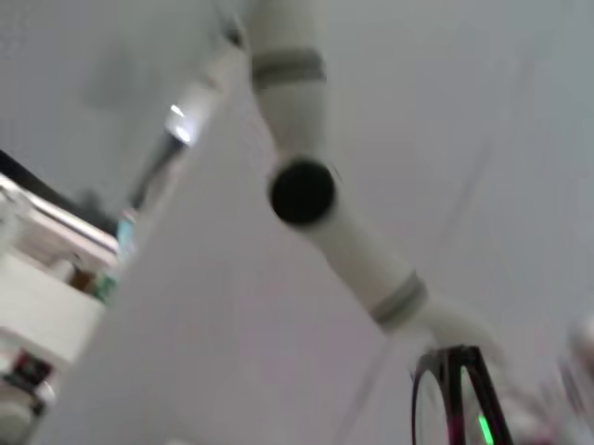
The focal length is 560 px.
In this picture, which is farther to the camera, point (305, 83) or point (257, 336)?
point (257, 336)

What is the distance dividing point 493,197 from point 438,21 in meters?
0.273

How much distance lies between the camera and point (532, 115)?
33.63 inches

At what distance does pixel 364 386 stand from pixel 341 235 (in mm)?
467

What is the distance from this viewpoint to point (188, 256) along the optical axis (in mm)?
806

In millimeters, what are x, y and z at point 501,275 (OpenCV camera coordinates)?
(298, 78, 850)

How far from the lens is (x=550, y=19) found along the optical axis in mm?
847

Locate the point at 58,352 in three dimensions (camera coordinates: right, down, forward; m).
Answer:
(-0.369, 0.194, 0.853)

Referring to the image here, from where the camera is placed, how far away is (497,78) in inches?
33.33

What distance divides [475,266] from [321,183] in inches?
20.36

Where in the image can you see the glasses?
[436,399]

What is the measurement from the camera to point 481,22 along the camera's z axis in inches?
32.97

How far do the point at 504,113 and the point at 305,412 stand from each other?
1.739 ft

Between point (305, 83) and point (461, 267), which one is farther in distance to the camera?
point (461, 267)

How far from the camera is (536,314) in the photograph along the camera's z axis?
2.800 ft

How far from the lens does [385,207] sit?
0.834 meters

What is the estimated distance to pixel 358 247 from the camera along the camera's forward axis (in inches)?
16.55
